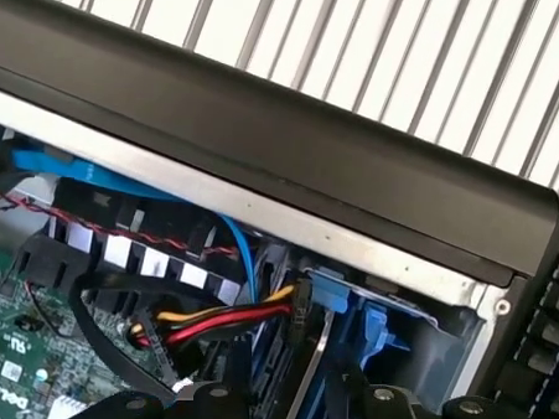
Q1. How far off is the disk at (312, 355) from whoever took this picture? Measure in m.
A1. 0.185 meters

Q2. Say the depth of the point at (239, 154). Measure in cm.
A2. 16.3 centimeters

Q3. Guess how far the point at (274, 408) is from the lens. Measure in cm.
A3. 18.6 centimeters

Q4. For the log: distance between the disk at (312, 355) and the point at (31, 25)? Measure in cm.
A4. 15.6 centimeters

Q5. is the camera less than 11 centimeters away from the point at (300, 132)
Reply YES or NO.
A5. NO

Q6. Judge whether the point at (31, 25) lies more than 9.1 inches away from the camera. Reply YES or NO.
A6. NO

